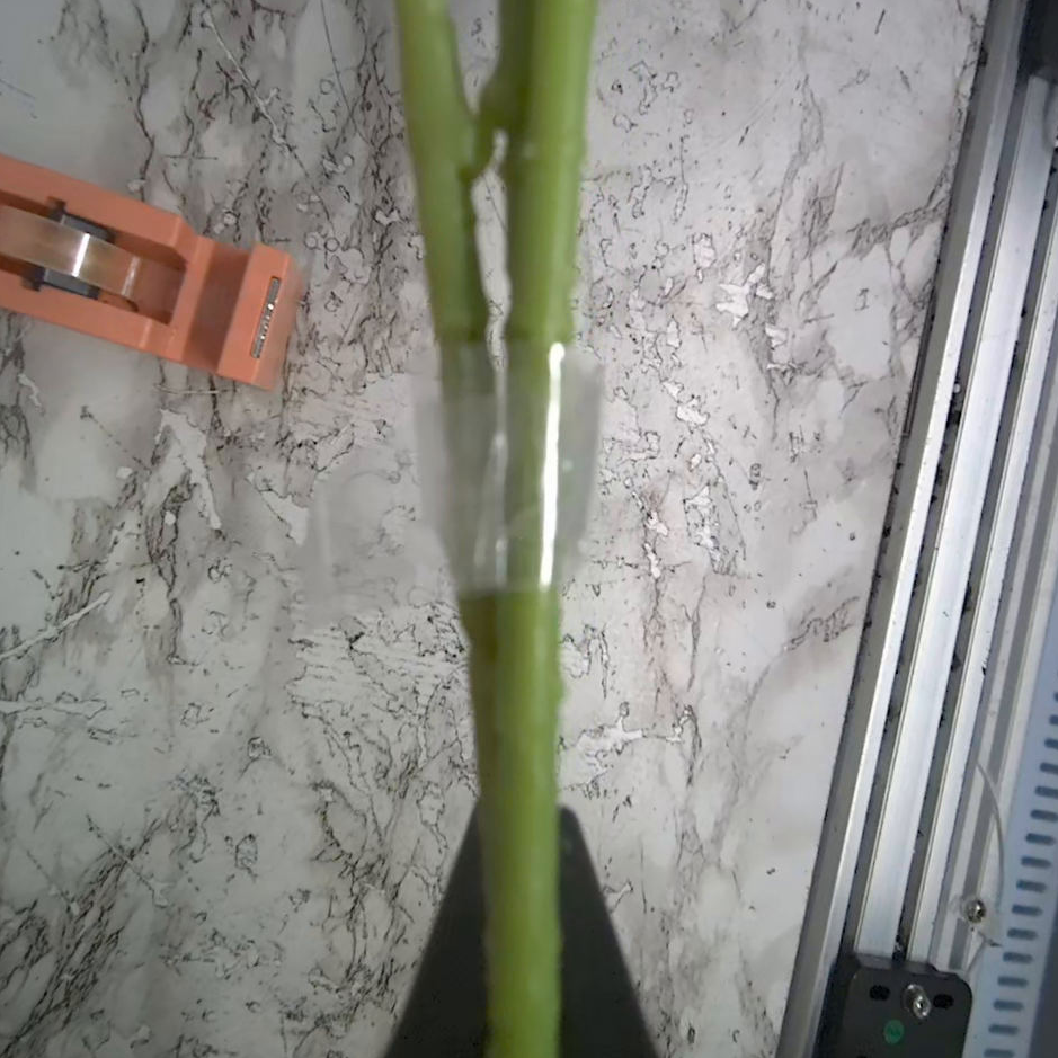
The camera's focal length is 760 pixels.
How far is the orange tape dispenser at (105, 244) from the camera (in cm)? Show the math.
True span ≈ 4.2 cm
Endpoints: (78, 331), (121, 195)
Span in pixels = √((121 − 78)² + (331 − 195)²) = 143 px
Distance = focal length × true span / span in pixels = 760 × 4.2 / 143 = 22.3 cm
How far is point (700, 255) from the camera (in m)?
0.337
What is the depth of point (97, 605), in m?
0.286
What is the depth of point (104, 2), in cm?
28.7
